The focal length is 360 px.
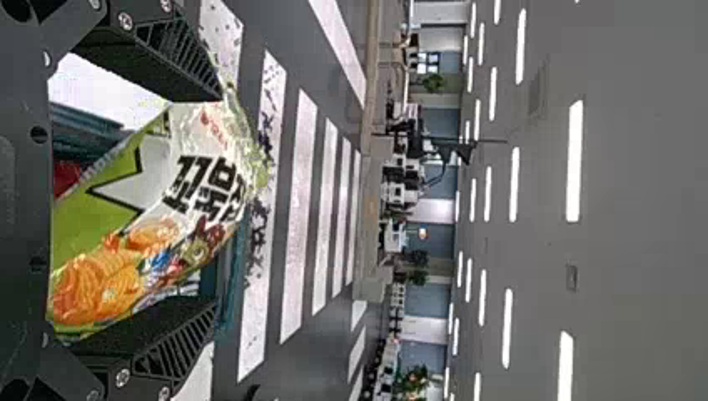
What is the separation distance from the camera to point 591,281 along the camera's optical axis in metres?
3.258

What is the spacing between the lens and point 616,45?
3137 millimetres

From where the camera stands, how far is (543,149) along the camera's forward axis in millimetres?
4837

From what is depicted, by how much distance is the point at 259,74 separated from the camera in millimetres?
2417

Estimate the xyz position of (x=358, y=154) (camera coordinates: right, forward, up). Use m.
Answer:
(0.068, 6.204, 0.757)

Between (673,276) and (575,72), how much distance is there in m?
2.584

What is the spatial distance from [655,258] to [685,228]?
0.328 metres

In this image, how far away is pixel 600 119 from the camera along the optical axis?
130.64 inches

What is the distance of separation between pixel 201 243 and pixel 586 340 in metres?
3.917

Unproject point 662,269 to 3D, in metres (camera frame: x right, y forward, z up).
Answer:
(2.023, 2.357, -0.467)

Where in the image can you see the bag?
(124,209)

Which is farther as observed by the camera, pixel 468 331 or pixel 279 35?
pixel 468 331

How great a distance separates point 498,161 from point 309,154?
5177mm

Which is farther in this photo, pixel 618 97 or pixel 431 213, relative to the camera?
pixel 431 213

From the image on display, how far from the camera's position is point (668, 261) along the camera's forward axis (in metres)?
2.305

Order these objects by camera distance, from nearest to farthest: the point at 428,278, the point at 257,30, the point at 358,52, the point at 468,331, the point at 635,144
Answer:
the point at 257,30 < the point at 635,144 < the point at 358,52 < the point at 468,331 < the point at 428,278

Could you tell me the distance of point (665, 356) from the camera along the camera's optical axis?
227.8cm

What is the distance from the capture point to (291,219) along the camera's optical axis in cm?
317.2
